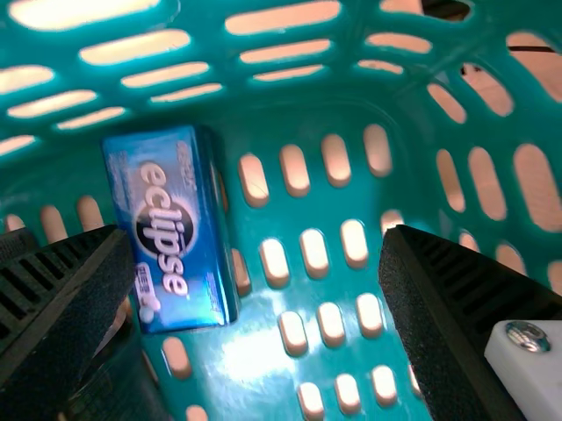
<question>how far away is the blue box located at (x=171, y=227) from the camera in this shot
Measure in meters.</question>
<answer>Close to 0.128 m.</answer>
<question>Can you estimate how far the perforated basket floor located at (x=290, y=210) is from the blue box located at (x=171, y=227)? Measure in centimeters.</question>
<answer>Close to 5.1 cm.</answer>
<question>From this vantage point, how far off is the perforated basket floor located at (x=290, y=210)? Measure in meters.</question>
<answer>The camera is 0.150 m from the perforated basket floor located at (x=290, y=210).</answer>
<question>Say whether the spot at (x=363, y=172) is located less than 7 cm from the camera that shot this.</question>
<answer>no</answer>
